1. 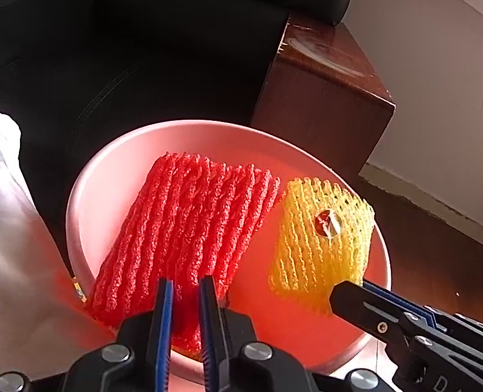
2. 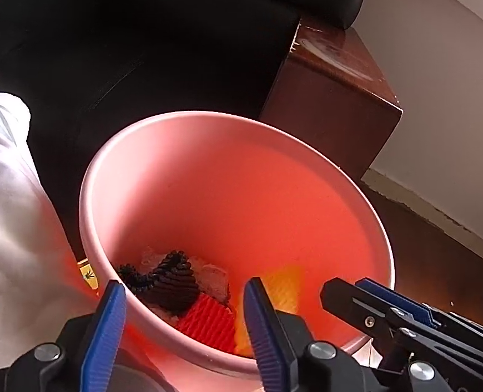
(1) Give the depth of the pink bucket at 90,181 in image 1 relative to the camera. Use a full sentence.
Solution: The estimated depth of the pink bucket at 90,181 in image 1 from the camera is 8.1 inches.
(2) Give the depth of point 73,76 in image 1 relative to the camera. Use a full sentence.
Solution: The z-distance from the camera to point 73,76 in image 1 is 23.9 inches.
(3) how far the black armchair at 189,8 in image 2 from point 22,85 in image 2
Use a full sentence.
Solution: The direct distance between the black armchair at 189,8 in image 2 and point 22,85 in image 2 works out to 20.0 inches.
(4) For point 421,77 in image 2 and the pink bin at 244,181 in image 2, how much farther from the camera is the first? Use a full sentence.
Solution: From the camera, point 421,77 in image 2 is more distant than the pink bin at 244,181 in image 2 by 27.5 inches.
